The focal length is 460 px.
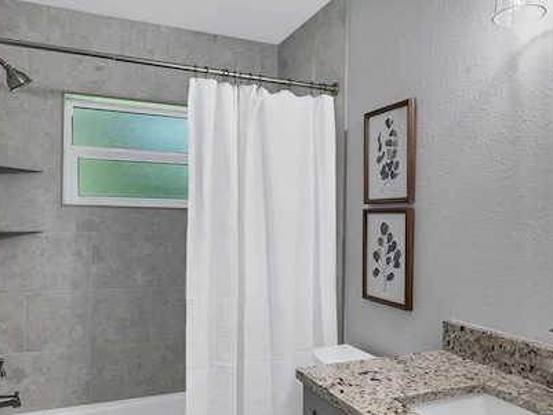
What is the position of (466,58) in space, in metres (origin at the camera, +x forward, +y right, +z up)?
(1.58, 0.65, 0.51)

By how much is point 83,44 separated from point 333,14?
1.38 meters

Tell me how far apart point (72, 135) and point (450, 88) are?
2.01m

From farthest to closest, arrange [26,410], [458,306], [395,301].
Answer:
[26,410]
[395,301]
[458,306]

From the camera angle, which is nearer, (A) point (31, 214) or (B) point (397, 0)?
(B) point (397, 0)

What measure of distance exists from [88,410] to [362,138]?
2041mm

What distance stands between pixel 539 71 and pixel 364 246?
1.02 m

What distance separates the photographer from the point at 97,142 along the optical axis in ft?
8.85

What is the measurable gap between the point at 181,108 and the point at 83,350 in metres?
1.52

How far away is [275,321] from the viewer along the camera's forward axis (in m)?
2.12

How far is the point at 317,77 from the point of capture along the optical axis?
255cm

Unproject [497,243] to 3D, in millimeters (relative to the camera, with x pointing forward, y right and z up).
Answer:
(1433, 700, -115)

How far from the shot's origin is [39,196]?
2532mm

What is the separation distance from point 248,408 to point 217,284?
1.91 ft

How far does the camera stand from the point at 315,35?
2.60 meters

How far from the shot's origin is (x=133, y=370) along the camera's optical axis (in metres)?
2.69

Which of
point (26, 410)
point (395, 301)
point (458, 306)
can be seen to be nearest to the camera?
point (458, 306)

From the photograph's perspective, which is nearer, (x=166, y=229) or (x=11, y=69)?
(x=11, y=69)

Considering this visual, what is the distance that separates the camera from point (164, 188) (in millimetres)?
2837

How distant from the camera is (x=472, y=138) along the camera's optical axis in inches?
60.5

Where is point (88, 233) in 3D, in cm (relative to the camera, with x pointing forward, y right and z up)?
(264, -105, -15)

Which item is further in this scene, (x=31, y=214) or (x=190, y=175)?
(x=31, y=214)

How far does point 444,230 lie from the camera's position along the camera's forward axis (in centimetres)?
164
